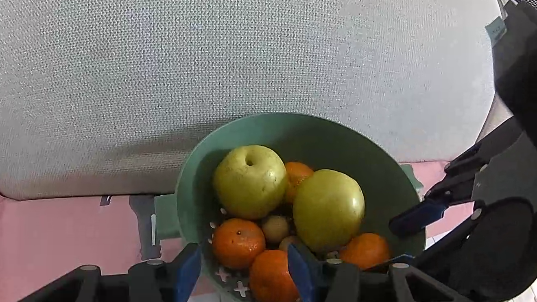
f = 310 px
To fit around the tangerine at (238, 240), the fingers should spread 0.04 metres.
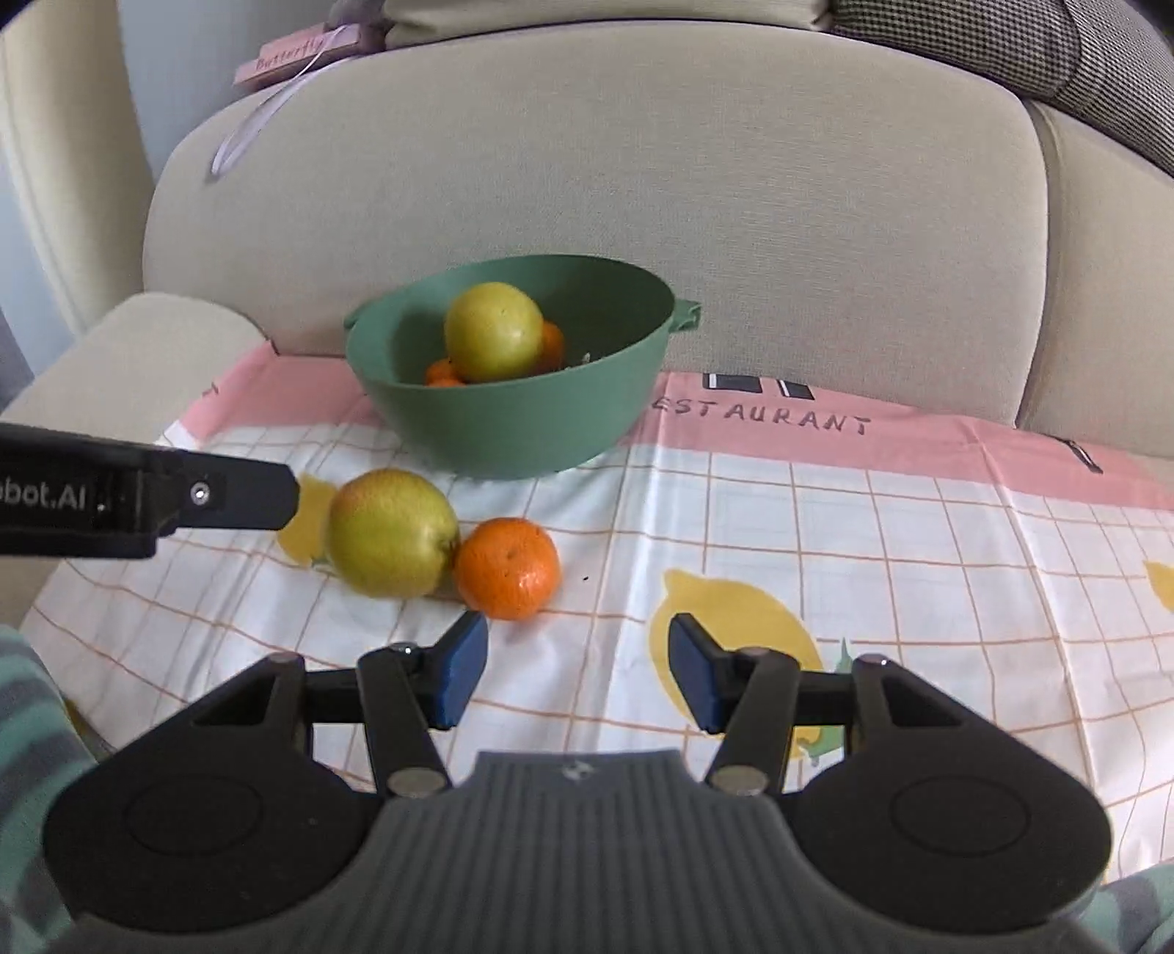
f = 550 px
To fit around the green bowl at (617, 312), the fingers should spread 0.16 metres.
